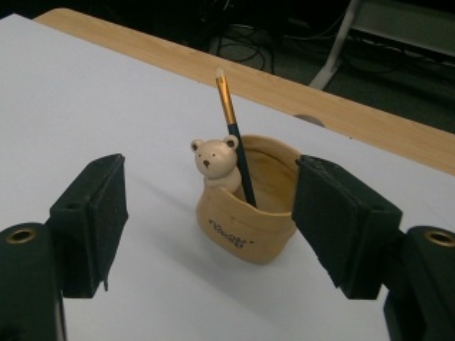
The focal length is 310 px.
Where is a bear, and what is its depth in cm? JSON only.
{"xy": [213, 151], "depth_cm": 19.9}
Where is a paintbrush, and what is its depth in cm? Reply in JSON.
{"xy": [221, 78], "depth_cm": 22.8}
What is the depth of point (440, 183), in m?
0.31
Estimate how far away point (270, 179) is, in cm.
26.4
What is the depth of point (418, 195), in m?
0.30
